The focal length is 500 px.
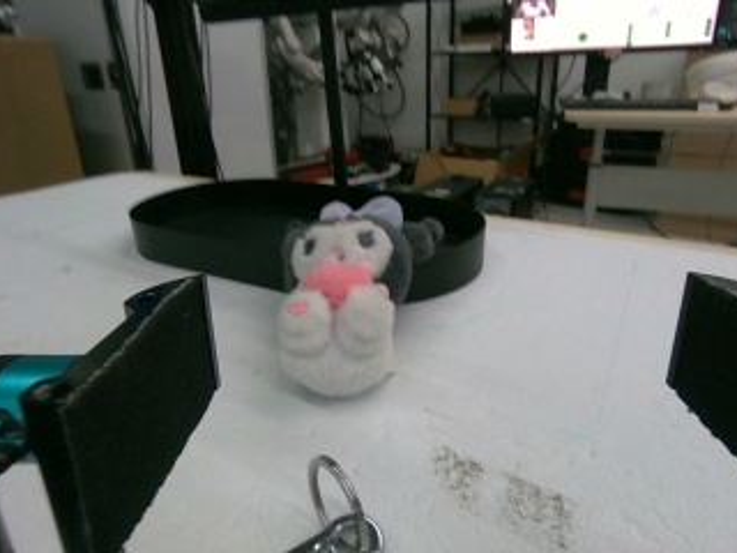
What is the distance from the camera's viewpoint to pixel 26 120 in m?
1.790

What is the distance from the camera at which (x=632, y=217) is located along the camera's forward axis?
8.625ft

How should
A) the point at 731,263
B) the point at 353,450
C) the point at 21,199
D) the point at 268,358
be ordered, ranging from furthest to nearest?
1. the point at 21,199
2. the point at 731,263
3. the point at 268,358
4. the point at 353,450

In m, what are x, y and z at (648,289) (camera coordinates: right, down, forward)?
(0.176, 0.008, 0.307)

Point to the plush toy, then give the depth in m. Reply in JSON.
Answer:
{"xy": [344, 302], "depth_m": 0.203}

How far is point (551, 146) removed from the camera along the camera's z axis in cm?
274.4

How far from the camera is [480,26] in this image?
308.8cm

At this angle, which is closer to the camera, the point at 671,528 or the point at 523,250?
the point at 671,528

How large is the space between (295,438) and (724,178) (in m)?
1.880

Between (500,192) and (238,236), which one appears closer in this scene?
(238,236)

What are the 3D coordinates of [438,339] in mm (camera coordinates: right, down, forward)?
(37, 33, 263)

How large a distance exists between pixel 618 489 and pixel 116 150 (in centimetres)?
238.4

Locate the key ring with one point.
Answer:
[339,508]

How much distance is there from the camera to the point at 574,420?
0.652ft

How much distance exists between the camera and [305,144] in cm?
336.6

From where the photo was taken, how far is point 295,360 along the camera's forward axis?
20.1 centimetres

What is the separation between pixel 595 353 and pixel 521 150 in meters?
2.671

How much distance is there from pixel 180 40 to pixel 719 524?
1.457 m

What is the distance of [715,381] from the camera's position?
78 millimetres
